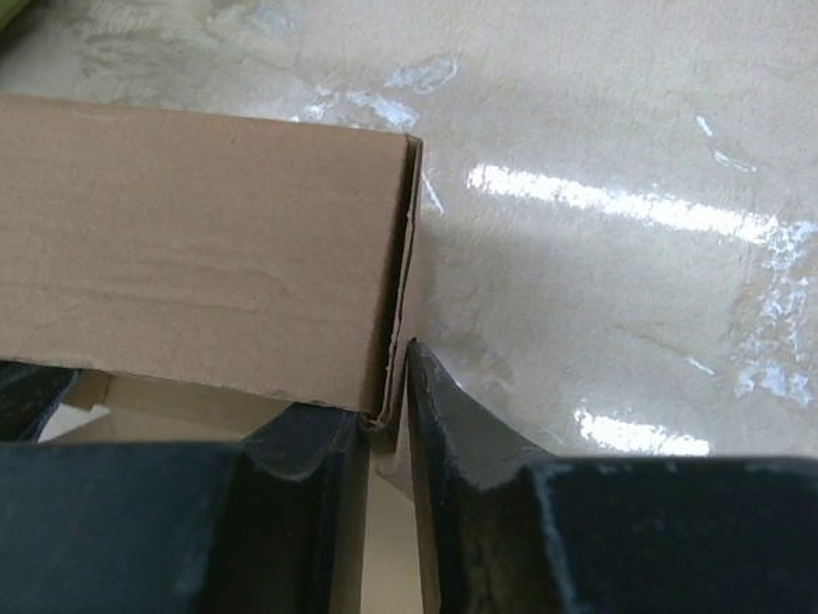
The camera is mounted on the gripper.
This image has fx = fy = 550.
To line the gripper up with the box seen at [217, 253], it needs to move 1.3 in left.
